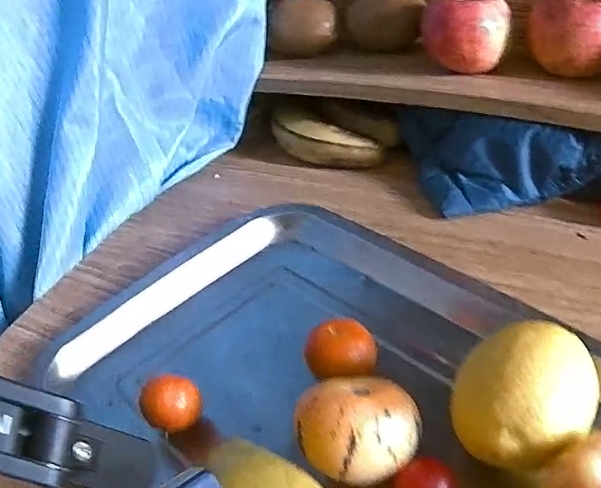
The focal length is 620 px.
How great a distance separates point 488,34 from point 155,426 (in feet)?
0.982

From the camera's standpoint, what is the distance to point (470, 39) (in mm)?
367

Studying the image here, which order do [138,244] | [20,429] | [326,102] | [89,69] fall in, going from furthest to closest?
[326,102]
[138,244]
[89,69]
[20,429]

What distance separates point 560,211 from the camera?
0.365 m

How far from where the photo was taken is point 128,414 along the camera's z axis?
28.9cm

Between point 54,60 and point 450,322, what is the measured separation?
0.305 metres

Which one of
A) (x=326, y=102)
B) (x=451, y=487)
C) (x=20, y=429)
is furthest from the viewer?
(x=326, y=102)

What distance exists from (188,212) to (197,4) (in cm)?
15.1

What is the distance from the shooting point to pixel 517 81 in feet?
1.249

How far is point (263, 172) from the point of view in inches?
18.46

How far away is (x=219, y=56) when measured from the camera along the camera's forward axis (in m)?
0.440

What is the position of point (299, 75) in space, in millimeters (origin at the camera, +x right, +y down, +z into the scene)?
(-4, -123, 444)

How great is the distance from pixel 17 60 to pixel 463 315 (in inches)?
12.78

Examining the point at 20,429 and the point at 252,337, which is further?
the point at 252,337

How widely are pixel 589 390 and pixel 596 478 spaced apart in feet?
0.128

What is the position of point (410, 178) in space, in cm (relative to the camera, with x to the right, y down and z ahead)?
(7.6, -4.6, 42.6)

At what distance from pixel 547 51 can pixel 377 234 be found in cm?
16.4

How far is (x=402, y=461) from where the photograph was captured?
0.217 m

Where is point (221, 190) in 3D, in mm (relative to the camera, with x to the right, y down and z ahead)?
(-59, -40, 456)

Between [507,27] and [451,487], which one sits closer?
[451,487]

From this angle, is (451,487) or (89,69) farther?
(89,69)

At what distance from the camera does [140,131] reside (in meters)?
0.439

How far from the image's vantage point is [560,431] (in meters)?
0.194
